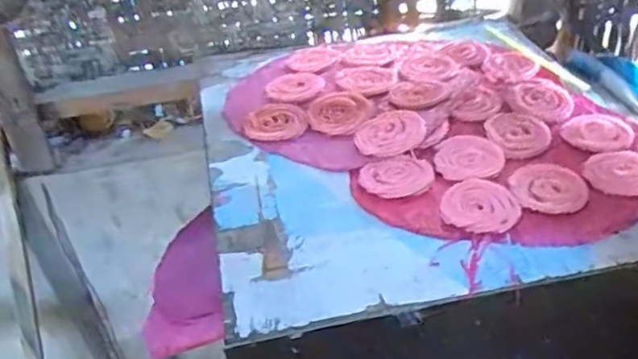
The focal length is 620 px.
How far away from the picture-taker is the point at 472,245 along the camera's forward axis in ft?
1.998

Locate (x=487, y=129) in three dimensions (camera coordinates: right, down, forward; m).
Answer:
(0.208, -0.062, 0.766)

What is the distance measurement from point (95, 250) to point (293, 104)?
67.5 centimetres

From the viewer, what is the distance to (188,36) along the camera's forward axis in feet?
4.099

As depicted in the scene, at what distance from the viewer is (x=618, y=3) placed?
3.612 feet

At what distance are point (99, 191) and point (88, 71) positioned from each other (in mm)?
243

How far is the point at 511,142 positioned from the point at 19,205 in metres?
0.941

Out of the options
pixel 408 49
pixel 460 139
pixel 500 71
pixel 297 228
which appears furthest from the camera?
pixel 408 49

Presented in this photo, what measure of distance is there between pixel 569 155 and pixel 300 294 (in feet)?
1.211

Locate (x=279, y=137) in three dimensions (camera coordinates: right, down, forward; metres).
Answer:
(-0.050, -0.054, 0.793)

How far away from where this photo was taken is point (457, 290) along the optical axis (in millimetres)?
558

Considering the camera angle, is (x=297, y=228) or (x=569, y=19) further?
(x=569, y=19)

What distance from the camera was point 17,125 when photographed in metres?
1.142

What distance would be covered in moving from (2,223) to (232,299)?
0.801 metres

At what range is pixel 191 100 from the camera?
49.61 inches

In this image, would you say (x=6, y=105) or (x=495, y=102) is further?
(x=6, y=105)

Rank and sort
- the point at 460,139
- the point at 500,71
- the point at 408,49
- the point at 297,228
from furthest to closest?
the point at 408,49
the point at 500,71
the point at 460,139
the point at 297,228

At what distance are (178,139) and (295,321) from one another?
758 millimetres

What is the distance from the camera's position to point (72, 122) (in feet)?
3.949

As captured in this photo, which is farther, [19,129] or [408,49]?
[19,129]

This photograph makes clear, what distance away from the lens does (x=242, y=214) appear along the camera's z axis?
67.1 centimetres

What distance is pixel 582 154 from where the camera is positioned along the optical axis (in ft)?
2.386

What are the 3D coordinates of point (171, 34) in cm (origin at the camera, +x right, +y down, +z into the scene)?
(-28.9, -28.6, 122.6)
